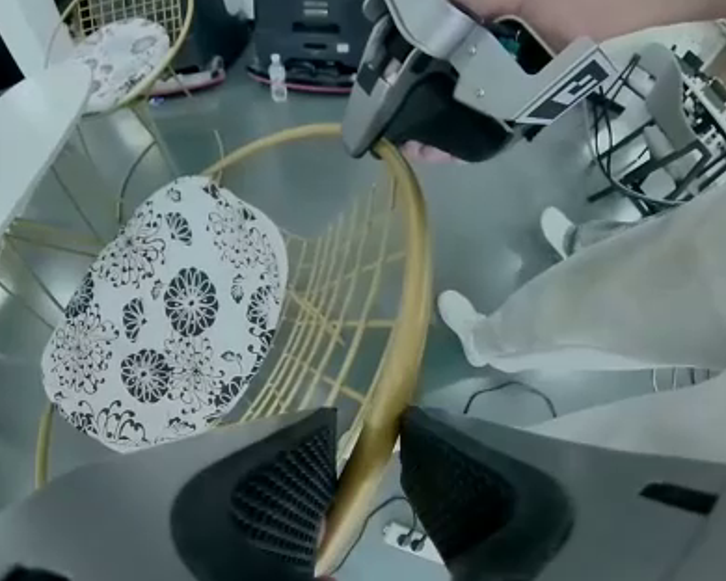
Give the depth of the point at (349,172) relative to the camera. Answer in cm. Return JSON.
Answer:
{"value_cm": 106.6}
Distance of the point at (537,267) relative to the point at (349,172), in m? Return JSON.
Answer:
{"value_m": 0.850}
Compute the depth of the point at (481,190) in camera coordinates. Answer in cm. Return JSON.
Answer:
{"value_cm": 107.4}
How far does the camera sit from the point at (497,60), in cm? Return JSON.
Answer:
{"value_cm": 10.0}
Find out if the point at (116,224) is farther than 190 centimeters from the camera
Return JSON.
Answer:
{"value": false}
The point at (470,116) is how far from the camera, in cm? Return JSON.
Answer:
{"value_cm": 15.9}
